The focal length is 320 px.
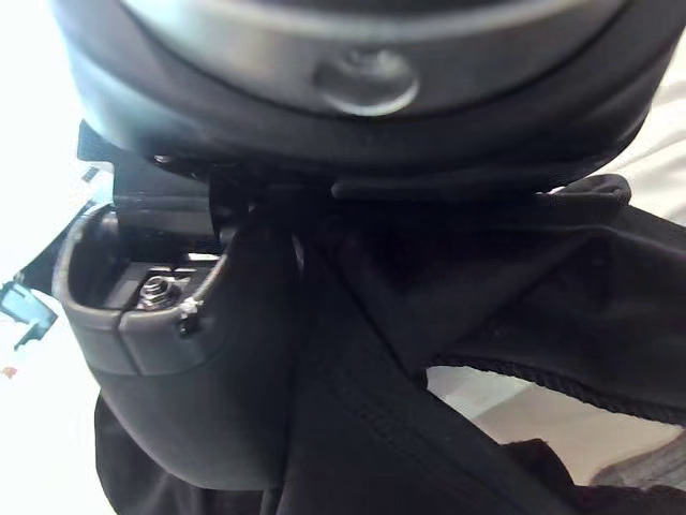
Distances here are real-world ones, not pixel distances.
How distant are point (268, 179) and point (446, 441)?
0.212 feet

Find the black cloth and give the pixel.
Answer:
[450, 323]

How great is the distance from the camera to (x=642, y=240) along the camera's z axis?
0.075m

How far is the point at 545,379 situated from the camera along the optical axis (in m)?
0.090

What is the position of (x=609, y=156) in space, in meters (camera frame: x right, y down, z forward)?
(0.054, -0.022, 0.067)

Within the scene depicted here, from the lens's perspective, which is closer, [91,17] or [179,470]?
[91,17]

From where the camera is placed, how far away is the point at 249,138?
0.174 feet

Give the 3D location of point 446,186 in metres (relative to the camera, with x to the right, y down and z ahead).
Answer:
(0.021, -0.016, 0.070)

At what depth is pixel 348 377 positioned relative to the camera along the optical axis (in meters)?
0.069

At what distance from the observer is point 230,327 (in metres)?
0.054

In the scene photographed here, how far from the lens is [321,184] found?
68mm

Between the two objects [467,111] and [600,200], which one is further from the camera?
[600,200]

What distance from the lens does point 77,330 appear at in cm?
5.1

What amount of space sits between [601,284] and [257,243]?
89 mm

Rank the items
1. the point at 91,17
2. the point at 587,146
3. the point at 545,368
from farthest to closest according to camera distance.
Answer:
the point at 545,368 > the point at 587,146 > the point at 91,17

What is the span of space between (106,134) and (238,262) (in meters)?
0.031

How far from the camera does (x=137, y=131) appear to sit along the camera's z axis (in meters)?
0.054
